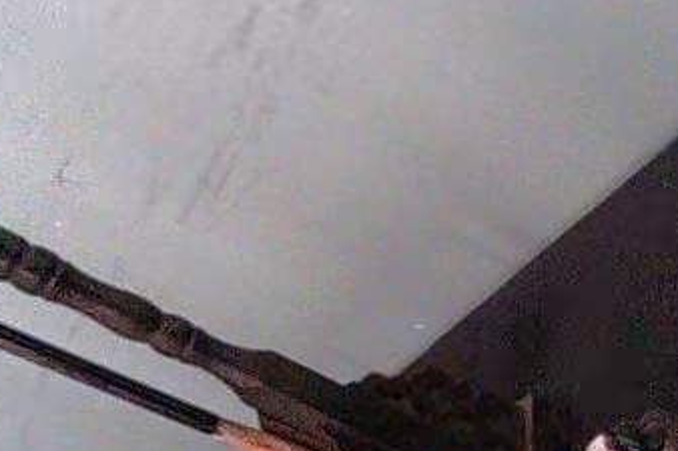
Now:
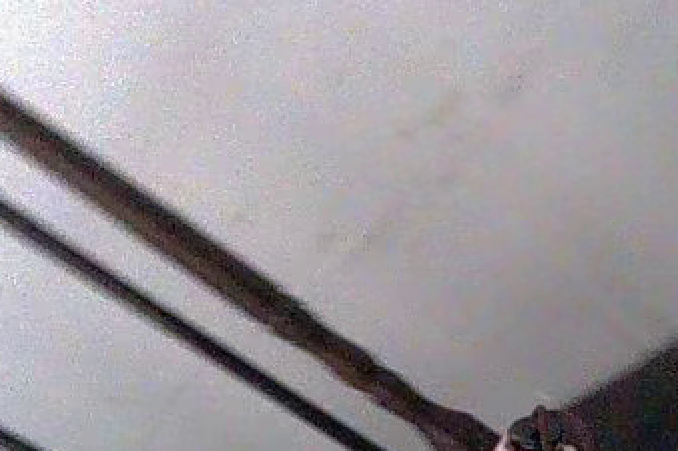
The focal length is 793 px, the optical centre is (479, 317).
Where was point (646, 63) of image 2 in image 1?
out of view
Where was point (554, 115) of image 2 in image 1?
[361, 23]
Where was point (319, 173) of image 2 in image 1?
[127, 118]
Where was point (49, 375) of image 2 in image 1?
out of view
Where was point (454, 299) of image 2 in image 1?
[303, 238]
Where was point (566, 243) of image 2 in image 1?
[405, 163]
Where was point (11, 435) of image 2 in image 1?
out of view
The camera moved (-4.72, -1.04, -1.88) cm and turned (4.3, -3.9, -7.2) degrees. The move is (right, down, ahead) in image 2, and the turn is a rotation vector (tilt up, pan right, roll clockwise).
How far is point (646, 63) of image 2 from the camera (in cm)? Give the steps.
Match in image 1: out of view, so can't triangulate
Depth by eye ≈ 34.1 cm
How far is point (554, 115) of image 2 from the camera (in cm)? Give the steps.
Match in image 1: (361, 23)
Lens distortion: small
Corrected for the turn = (361, 23) rotated by (-4.3, 3.9, 7.2) degrees = (451, 82)
Shift in x = 451 − 554 = -103 px
Pixels from centre = 451 − 479 = -28 px
Depth = (focal length × move right − pixels from centre × move ahead) ÷ shift = (793 × (-4.72) − (-28) × (-1.88)) ÷ (-103) = (-3742.96 − 52.64) ÷ (-103) = -3795.6 ÷ (-103) = 36.9 cm
